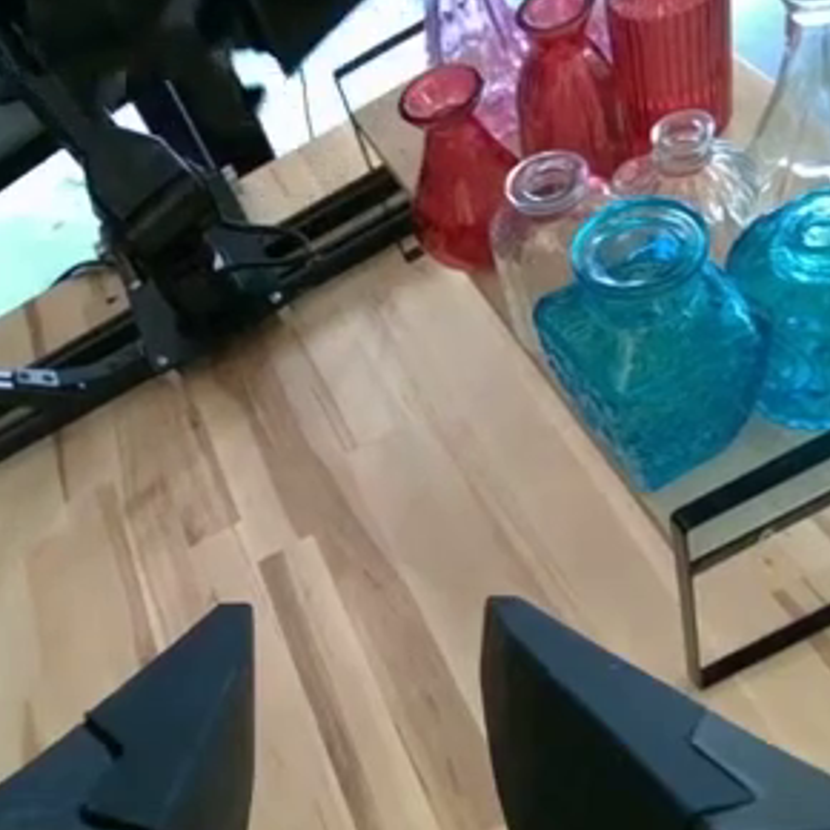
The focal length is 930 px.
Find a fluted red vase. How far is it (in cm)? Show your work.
Pixel: (653, 32)
Edge pixels: (616, 61), (730, 56)
Span in the image = sqrt((730 - 616)**2 + (61 - 56)**2) = 114 px
Physical span ~ 5.9 cm
Depth = focal length * physical span / span in the image = 930 * 5.9 / 114 = 48.1 cm
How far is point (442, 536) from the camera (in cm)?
61.1
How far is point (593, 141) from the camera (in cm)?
48.3
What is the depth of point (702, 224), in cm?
32.4
